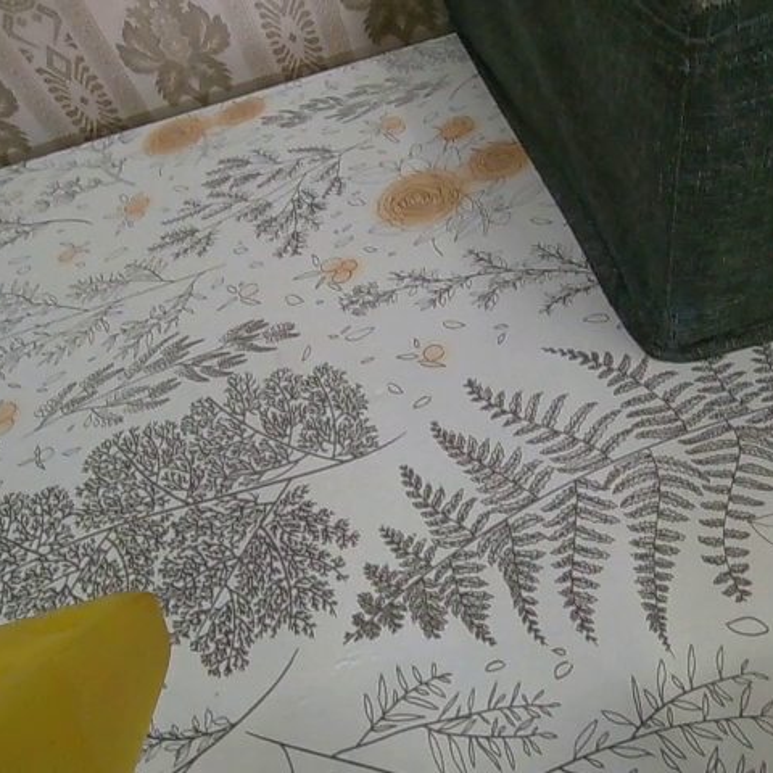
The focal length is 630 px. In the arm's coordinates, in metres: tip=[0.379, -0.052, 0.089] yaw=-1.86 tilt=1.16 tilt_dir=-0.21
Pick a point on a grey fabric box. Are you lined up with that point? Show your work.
Grey fabric box: pixel (722, 145)
Where the gripper would land if lowered straight down: (530, 727)
Gap right in the picture ≈ 0.061 m
Gap up in the picture ≈ 0.103 m
Picture right, in the arm's axes = (cos(yaw), sin(yaw)) = (cos(-1.86), sin(-1.86)) = (-0.285, -0.958)
Picture up, in the arm's axes = (-sin(yaw), cos(yaw)) = (0.958, -0.285)
Move = gap right × picture right + gap up × picture up = 0.061 × (-0.285, -0.958) + 0.103 × (0.958, -0.285) = (0.081, -0.088) m
Goal = tip + move = (0.379, -0.052) + (0.081, -0.088) = (0.460, -0.140) m
Length of the move = √(0.081² + (-0.088)²) = 0.120 m
Lined up (within 0.02 m)? 0.120 ≥ 0.02, so no
